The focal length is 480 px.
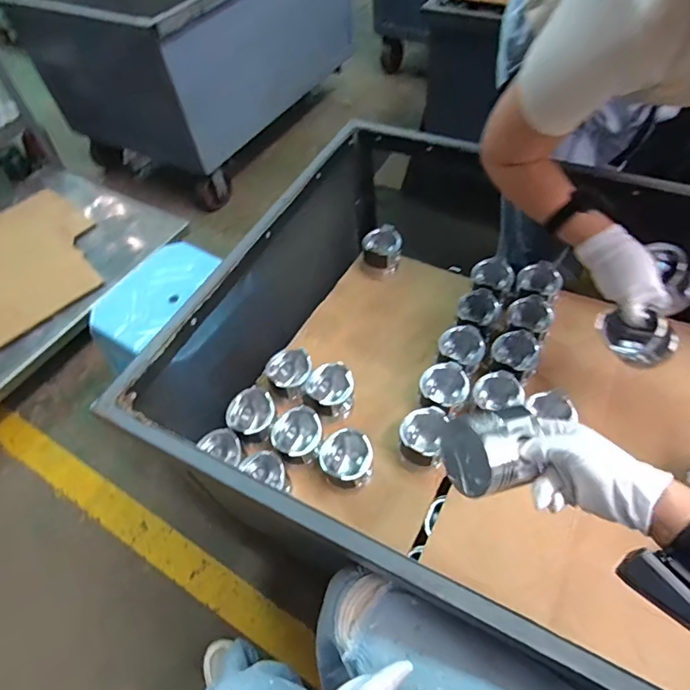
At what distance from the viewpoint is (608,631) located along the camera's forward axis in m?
0.675

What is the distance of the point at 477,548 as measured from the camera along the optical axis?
75.6 centimetres

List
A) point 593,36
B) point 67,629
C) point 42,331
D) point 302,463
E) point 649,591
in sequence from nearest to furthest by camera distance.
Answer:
point 649,591 → point 593,36 → point 302,463 → point 67,629 → point 42,331

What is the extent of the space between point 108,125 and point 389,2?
131.6 cm

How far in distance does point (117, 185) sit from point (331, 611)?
1858mm

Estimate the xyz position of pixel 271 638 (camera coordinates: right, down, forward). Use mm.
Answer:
(-152, 613, 1007)

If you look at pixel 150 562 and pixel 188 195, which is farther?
pixel 188 195

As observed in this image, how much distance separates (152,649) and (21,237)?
127.0 cm

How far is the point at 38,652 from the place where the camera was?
100.0cm

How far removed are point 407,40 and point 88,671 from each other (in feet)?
8.401

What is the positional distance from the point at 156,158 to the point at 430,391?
151.7cm

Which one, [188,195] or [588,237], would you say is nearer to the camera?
[588,237]

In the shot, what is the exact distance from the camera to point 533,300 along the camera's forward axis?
90.4 cm

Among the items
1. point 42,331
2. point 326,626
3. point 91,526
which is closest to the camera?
point 326,626

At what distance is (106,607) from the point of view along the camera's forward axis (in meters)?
1.087

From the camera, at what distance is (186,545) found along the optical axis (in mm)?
1151

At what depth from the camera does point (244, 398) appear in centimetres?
85.5

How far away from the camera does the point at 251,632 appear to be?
1006mm

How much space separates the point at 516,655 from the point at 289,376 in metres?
0.551

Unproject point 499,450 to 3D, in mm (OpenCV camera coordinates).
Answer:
(149, 102, 466)

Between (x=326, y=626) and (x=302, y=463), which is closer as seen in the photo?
(x=326, y=626)

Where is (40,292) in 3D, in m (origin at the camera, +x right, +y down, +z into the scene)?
(-0.920, -0.159, 1.460)

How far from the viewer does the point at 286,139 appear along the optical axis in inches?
80.97
